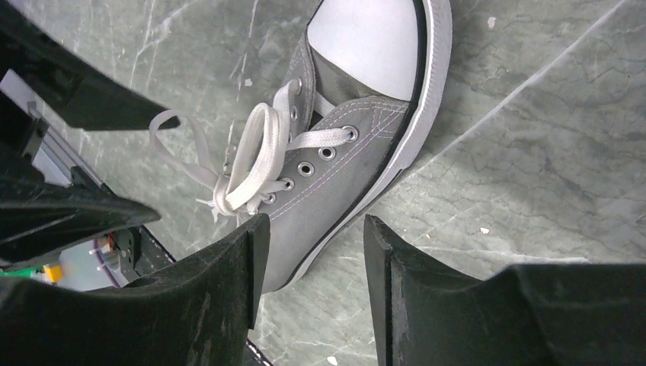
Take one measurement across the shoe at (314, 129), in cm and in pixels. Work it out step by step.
Real span ≈ 16.4 cm
Endpoints: (212, 209), (451, 25)
Apparent span = √((451 − 212)² + (209 − 25)²) = 302 px
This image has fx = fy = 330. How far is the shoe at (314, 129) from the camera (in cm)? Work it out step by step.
Distance = focal length × real span ÷ apparent span = 330 × 16.4 ÷ 302 = 17.9 cm
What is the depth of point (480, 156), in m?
0.18
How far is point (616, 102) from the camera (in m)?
0.14
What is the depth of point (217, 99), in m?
0.29
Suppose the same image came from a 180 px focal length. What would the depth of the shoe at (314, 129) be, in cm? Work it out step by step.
Distance = focal length × real span ÷ apparent span = 180 × 16.4 ÷ 302 = 9.8 cm
